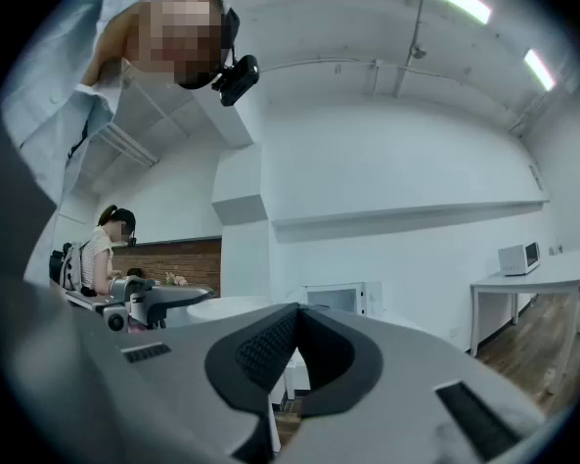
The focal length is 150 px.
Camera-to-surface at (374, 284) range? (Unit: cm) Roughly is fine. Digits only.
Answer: 68
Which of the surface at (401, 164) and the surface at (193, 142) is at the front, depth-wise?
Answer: surface at (401, 164)
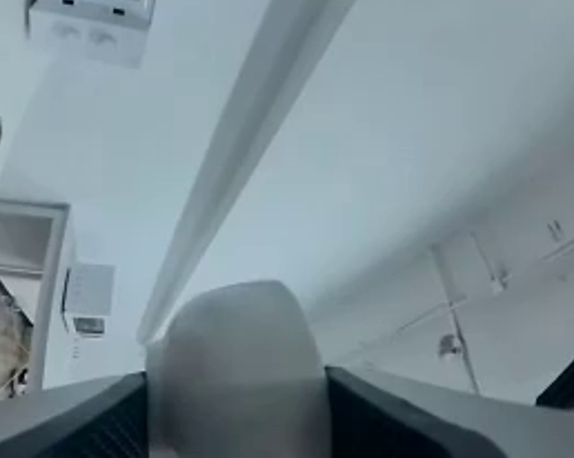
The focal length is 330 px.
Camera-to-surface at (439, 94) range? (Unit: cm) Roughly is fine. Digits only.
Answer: 105
